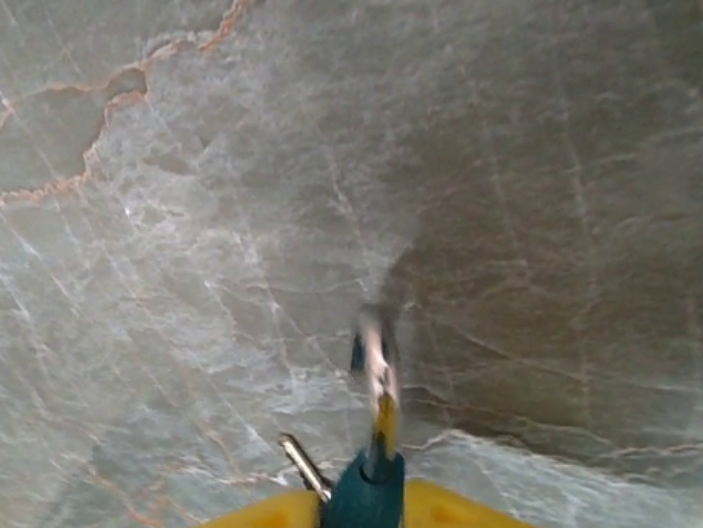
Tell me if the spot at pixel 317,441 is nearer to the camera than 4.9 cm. No.
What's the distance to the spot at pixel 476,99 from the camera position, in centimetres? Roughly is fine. About 8 cm.
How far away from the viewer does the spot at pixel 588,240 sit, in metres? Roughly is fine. About 0.08 m.
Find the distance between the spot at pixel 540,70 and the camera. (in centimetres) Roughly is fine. About 7 cm.
